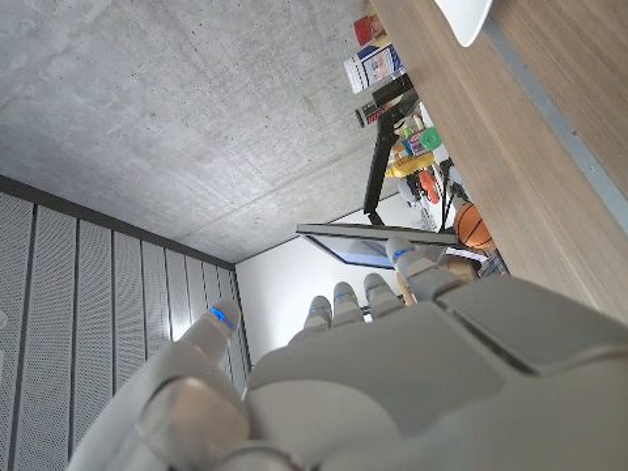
farther from camera: point [87, 71] than point [215, 300]?
Answer: no
Find the distance between point [253, 340] and the camera. Use meters. Round it. Digits only.
Answer: 2.4
For point [391, 50] and point [126, 242], whose distance to the camera is larger?
Answer: point [126, 242]
Quick one: how much further out is point [240, 293] than point [332, 164]? Use meters. Round it. Digits only.
Answer: 0.8
In the actual world, point [126, 242] is how far from point [253, 340]? Use meters. Round it. Digits only.
Answer: 1.3
